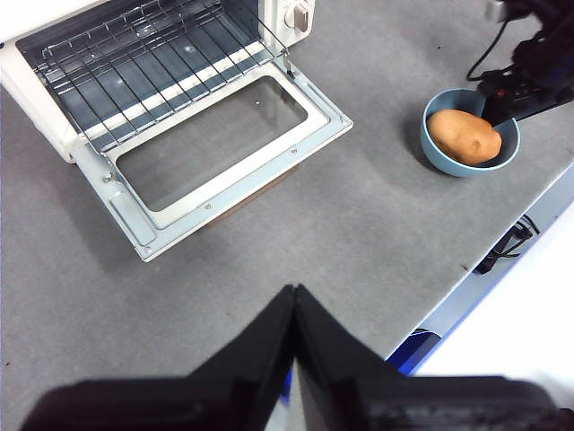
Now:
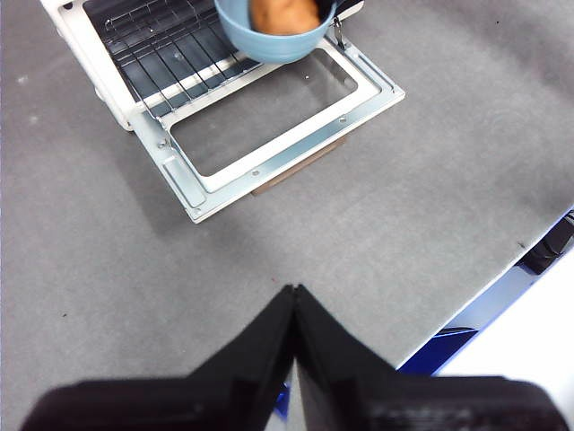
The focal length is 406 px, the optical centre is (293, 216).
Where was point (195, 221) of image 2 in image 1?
[146, 260]
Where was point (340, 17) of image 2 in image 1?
[289, 44]
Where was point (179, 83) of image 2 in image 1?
[122, 112]
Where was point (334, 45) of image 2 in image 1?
[284, 73]
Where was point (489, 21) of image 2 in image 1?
[430, 47]
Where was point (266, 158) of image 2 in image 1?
[218, 191]
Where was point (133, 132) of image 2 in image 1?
[75, 164]
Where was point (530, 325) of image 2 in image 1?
[474, 345]
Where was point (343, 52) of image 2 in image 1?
[293, 80]
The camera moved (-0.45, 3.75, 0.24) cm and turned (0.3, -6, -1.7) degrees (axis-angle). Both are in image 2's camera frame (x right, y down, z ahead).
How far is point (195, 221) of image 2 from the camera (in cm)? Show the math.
Same point in image 1: (146, 260)
Lens distortion: small
Without the rotation = (146, 260) rotated by (-0.3, 6, 1.7) degrees = (191, 257)
Disparity in y = 257 - 221 = 36 px
Pixels from centre = 257 - 216 = 41 px
Depth = (focal length * move down - pixels from centre * move ahead) / disparity = (406 * 3.75 - 41 * 0.24) / 36 = (1522.5 - 9.84) / 36 = 1512.66 / 36 = 42.0 cm
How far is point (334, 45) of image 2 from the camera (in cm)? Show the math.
Same point in image 1: (284, 73)
Lens distortion: small
Without the rotation = (284, 73) rotated by (-0.3, 6, 1.7) degrees = (331, 75)
Disparity in y = 75 - 45 = 30 px
Pixels from centre = 75 - 216 = -141 px
Depth = (focal length * move down - pixels from centre * move ahead) / disparity = (406 * 3.75 - (-141) * 0.24) / 30 = (1522.5 - (-33.84)) / 30 = 1556.34 / 30 = 51.9 cm
